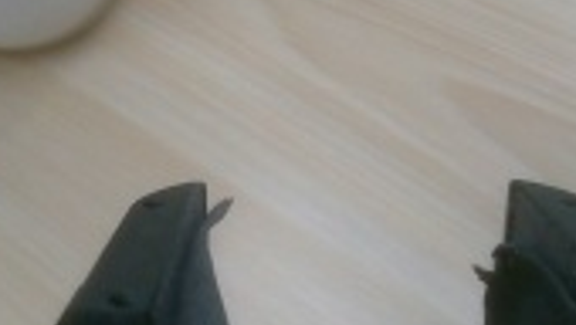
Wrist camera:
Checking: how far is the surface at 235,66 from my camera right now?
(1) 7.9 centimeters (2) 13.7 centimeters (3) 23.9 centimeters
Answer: (3) 23.9 centimeters
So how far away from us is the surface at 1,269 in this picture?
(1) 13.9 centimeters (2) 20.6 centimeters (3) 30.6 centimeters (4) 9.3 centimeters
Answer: (2) 20.6 centimeters
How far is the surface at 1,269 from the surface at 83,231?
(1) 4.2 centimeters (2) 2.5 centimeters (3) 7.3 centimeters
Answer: (2) 2.5 centimeters
